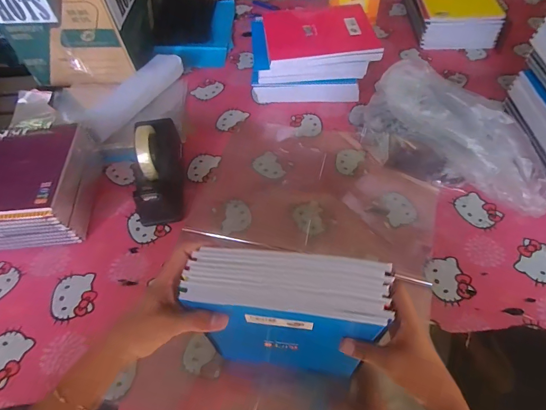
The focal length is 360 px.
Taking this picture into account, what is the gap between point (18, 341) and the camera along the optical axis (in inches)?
23.83

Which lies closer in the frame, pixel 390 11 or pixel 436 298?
pixel 436 298

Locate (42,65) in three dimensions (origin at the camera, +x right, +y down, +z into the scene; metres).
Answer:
(-0.592, -0.359, 0.946)

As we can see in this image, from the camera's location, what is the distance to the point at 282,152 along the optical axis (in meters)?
0.812

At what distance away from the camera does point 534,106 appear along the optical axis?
71.8 centimetres

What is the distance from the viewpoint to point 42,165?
793mm

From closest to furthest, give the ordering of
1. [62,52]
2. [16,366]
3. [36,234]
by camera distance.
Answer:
[16,366]
[36,234]
[62,52]

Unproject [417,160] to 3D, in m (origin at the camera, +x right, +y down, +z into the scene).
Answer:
(0.300, -0.092, 0.725)

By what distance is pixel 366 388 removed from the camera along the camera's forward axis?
2.253ft

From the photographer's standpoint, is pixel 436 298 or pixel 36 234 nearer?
pixel 436 298

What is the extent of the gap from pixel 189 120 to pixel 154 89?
0.386 ft

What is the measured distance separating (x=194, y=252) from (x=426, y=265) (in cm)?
43.5

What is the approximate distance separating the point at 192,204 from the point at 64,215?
0.719 ft

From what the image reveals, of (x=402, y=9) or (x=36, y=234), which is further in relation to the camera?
(x=402, y=9)

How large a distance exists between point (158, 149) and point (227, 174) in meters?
0.148

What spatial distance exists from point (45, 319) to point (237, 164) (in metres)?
0.443

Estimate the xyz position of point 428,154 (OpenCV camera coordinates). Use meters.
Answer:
(0.316, -0.103, 0.710)

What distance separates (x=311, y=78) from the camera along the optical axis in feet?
2.730

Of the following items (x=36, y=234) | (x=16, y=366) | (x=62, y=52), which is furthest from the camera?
(x=62, y=52)

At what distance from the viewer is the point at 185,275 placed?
37.2cm

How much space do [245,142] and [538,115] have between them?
2.048ft

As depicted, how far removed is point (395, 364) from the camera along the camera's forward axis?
1.261 feet

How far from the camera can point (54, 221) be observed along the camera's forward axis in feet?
2.049
